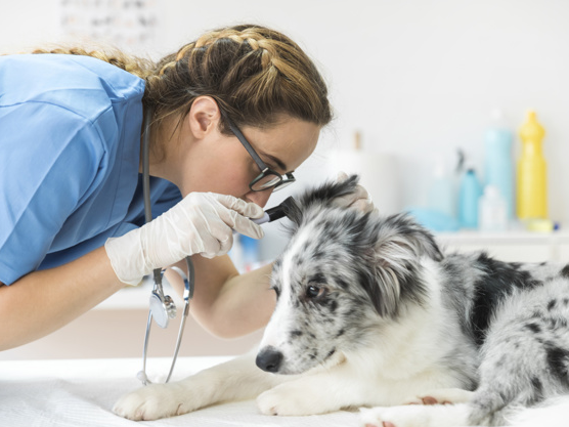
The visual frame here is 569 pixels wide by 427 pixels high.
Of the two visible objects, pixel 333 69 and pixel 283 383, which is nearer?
pixel 283 383

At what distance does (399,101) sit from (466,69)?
19.3 inches

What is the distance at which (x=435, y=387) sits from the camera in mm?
1314

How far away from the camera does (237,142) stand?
156 centimetres

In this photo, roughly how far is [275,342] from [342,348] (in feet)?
0.58

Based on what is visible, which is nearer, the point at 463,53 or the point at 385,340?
the point at 385,340

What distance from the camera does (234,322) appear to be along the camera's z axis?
195 centimetres

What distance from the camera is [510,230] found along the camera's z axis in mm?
3779

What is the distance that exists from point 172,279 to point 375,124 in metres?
2.39

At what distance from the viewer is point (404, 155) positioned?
406cm

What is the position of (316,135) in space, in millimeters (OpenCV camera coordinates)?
(90, -217, 1665)

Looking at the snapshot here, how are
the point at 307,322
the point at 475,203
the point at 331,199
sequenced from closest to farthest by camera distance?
the point at 307,322 → the point at 331,199 → the point at 475,203

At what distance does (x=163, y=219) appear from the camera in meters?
1.43

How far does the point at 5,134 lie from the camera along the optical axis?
127cm

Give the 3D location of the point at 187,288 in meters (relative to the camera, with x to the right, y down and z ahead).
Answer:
(-0.26, 0.20, 1.61)

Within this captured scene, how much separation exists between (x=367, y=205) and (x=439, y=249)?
0.30 m

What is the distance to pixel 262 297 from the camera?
186 centimetres

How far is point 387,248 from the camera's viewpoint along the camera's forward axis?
4.60 ft

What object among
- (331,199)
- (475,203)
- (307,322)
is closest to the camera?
(307,322)

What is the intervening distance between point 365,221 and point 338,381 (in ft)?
1.24

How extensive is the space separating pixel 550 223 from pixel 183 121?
2.73 m

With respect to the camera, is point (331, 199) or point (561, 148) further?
point (561, 148)

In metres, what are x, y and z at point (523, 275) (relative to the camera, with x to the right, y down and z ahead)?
(0.58, 0.15, 1.45)
